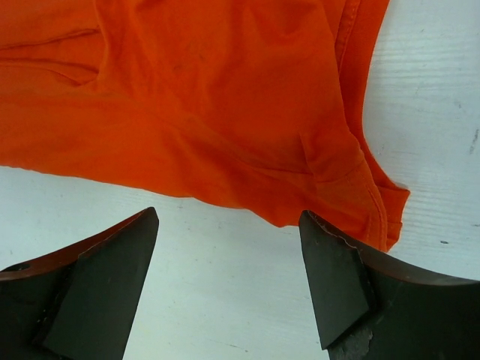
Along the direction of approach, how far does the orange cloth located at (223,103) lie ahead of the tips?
Still 9.3 centimeters.
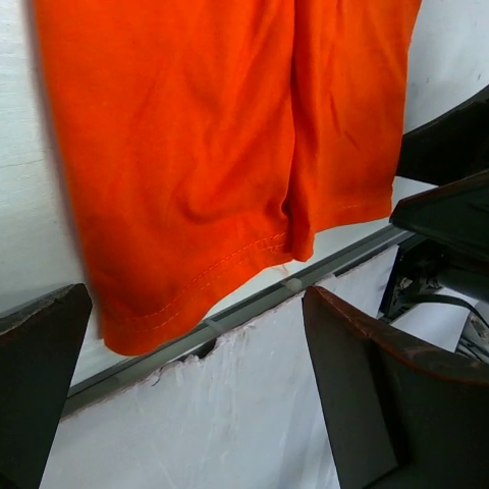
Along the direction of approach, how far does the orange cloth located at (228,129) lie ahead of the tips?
Still 6.4 centimeters.
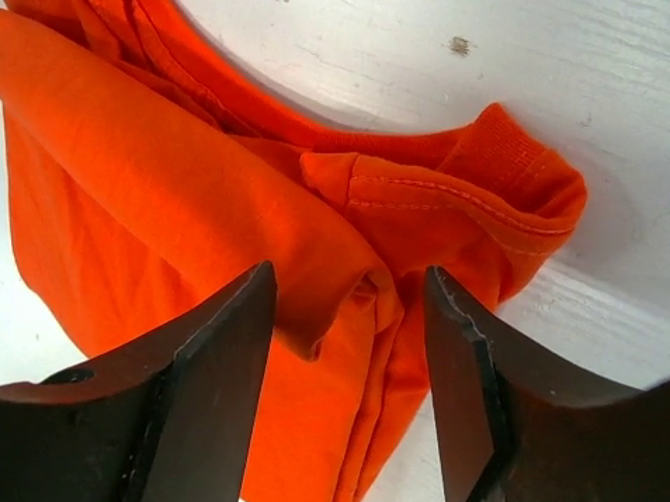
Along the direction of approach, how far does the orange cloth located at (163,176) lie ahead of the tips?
Still 4.1 centimeters.
